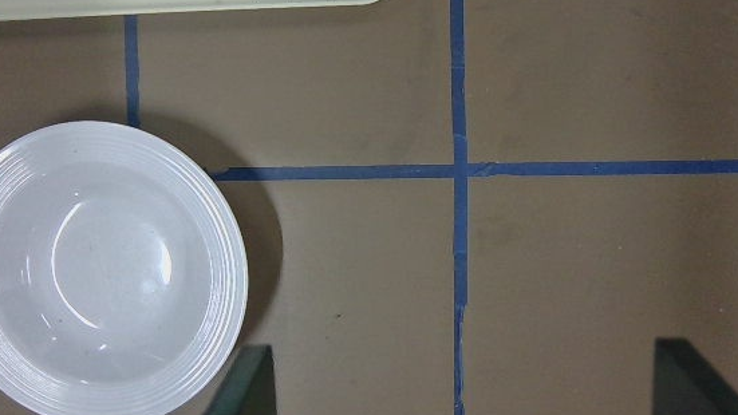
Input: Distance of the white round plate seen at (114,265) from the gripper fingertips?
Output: 39.3 cm
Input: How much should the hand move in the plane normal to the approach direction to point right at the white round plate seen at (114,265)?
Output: 23.9 cm to the left, 7.8 cm down
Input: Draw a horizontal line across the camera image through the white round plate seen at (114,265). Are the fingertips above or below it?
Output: below
